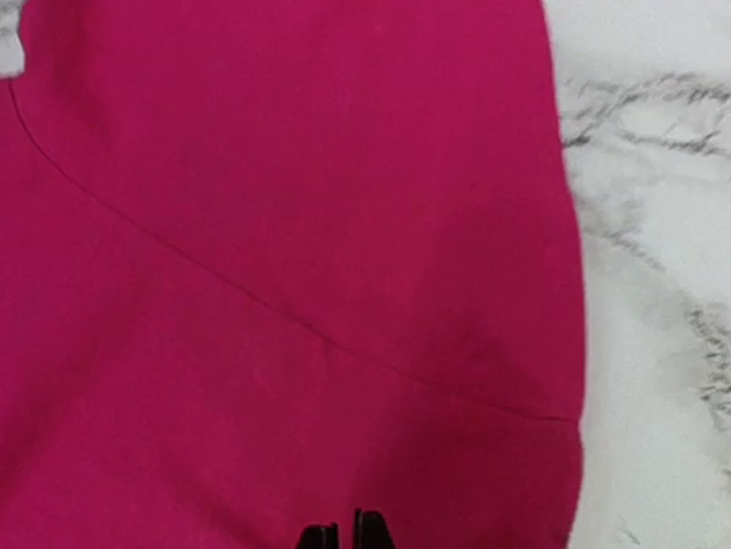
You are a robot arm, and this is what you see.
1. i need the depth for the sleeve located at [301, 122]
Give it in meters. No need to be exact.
0.15 meters
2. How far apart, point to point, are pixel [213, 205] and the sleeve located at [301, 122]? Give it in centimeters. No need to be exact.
3 centimeters
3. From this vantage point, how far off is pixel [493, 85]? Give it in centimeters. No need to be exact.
15 centimeters
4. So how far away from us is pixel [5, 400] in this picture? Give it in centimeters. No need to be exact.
14 centimeters
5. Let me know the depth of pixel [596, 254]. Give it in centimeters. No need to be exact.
14 centimeters
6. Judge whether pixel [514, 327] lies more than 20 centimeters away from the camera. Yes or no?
no
